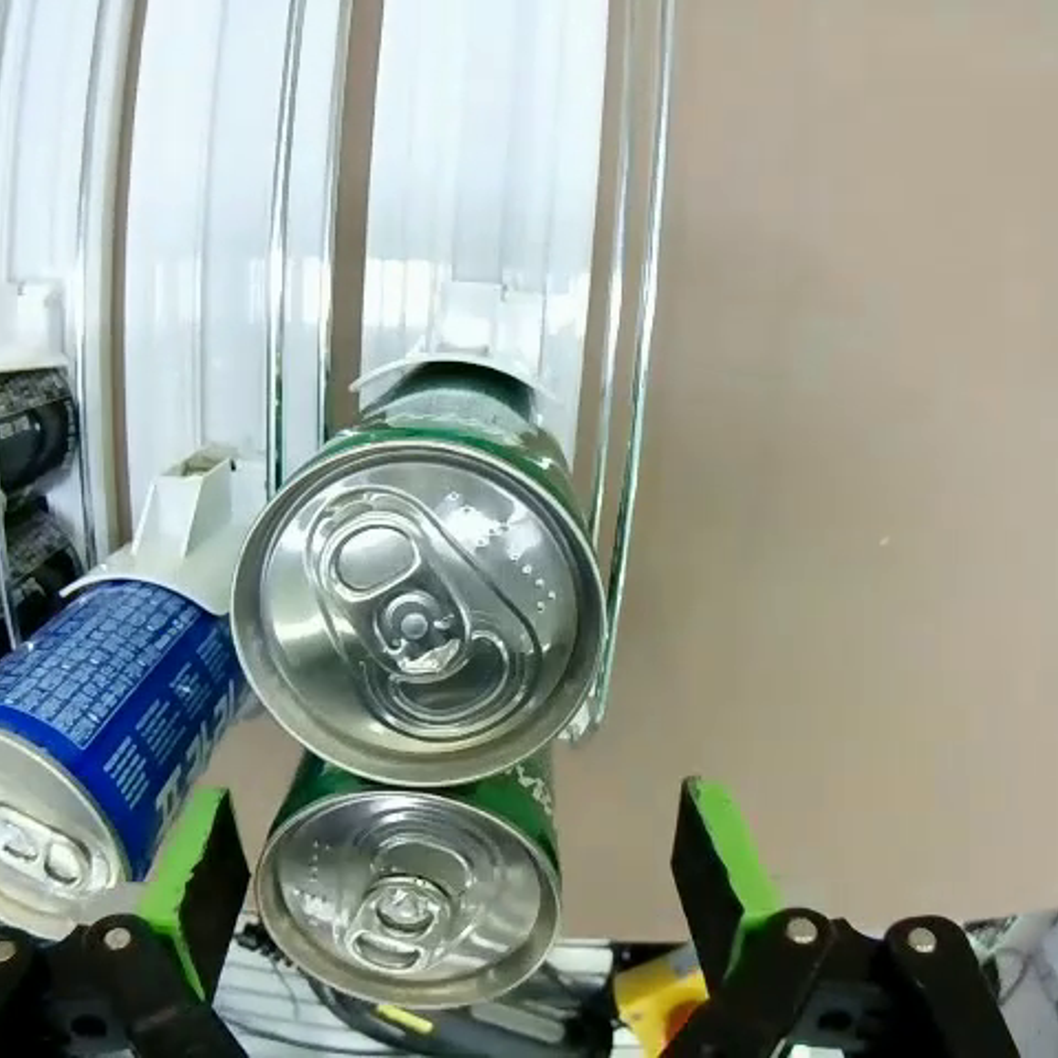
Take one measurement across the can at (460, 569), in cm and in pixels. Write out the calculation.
Real span ≈ 5.0 cm
Edges: (237, 642), (585, 529)
Apparent span = sqrt((585 - 237)^2 + (642 - 529)^2) = 366 px
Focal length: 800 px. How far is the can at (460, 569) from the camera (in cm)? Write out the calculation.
Distance from the camera = focal length * real span / apparent span = 800 * 5.0 / 366 = 10.9 cm
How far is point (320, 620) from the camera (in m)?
0.105
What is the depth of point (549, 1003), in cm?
49.2
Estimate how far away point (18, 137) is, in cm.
20.6
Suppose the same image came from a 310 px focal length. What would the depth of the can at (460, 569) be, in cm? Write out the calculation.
Distance from the camera = focal length * real span / apparent span = 310 * 5.0 / 366 = 4.2 cm
